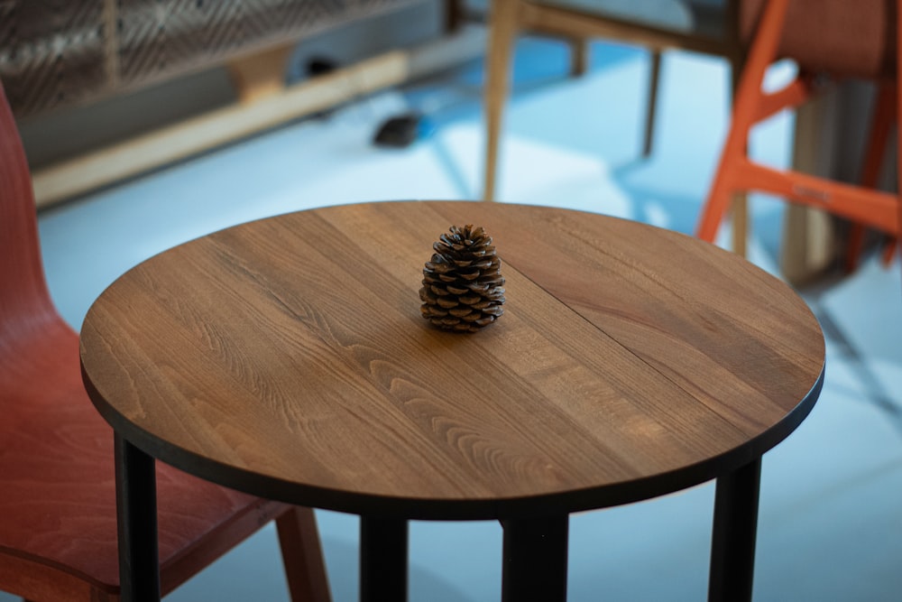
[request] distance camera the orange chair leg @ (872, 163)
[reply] 2.80 m
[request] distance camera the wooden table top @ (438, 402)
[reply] 1.68 m
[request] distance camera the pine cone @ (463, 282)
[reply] 1.74 m
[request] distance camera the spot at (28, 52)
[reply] 2.81 m
